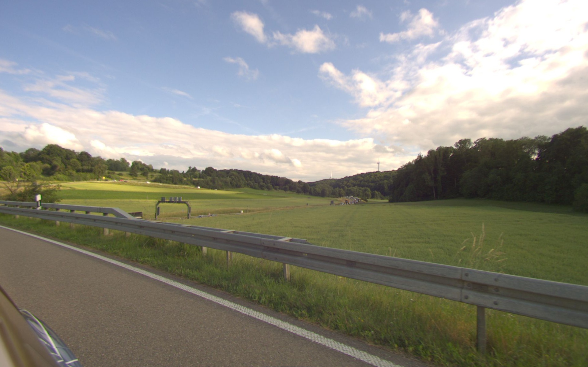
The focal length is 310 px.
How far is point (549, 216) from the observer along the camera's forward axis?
72.5 m

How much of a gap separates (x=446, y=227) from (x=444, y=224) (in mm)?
4307

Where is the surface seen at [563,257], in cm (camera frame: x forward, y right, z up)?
(3080, 2761, -732)

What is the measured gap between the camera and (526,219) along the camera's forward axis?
67.0 meters

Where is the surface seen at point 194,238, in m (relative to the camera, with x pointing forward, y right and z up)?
(43.41, -13.45, -7.69)

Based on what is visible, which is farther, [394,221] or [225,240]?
[394,221]

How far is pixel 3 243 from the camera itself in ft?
27.9

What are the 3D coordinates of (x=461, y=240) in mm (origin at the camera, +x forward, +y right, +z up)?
(41273, 23256, -7676)

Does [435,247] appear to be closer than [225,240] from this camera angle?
Yes

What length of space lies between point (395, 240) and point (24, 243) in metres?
41.7

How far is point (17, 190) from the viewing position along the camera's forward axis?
40.8 m

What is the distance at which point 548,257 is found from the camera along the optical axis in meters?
30.4

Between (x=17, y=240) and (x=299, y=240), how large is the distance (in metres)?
34.6

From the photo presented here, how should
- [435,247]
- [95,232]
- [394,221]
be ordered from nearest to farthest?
[95,232]
[435,247]
[394,221]

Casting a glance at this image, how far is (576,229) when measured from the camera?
5198cm

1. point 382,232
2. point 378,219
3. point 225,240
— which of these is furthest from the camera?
point 378,219

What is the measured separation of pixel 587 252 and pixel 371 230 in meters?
27.2

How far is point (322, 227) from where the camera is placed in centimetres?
5478

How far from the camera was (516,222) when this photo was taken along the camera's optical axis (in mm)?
62735

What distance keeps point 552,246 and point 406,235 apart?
16654 mm

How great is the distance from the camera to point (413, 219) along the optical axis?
71.1m

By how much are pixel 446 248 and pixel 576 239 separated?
872 inches
